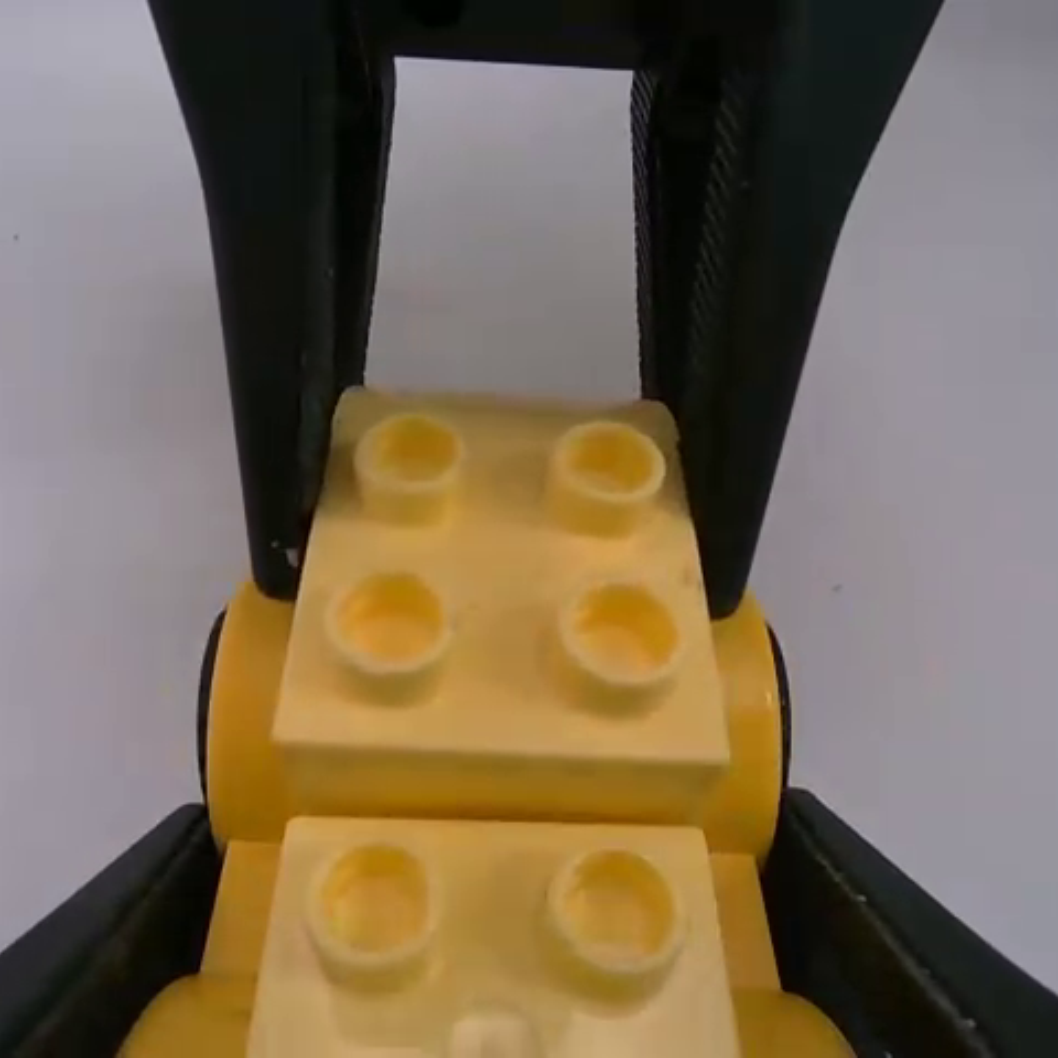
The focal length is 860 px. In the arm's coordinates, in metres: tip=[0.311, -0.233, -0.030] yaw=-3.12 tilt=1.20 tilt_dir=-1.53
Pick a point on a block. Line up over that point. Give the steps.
Block: at (503, 660)
Going straight down, the gripper lands at: (479, 849)
Gap right in the picture: about 0.004 m
Gap up in the picture: about 0.001 m
Picture right, in the arm's axes = (cos(yaw), sin(yaw)) = (cos(-3.12), sin(-3.12)) = (-1.000, -0.022)
Picture up, in the arm's axes = (-sin(yaw), cos(yaw)) = (0.022, -1.000)
Move = gap right * picture right + gap up * picture up = 0.004 * (-1.000, -0.022) + 0.001 * (0.022, -1.000) = (-0.004, -0.001) m
Target = tip + move = (0.311, -0.233) + (-0.004, -0.001) = (0.307, -0.234) m
Length of the move = sqrt((-0.004)^2 + (-0.001)^2) = 0.004 m
Lined up to begin with (within 0.02 m)? 0.004 < 0.02, so yes
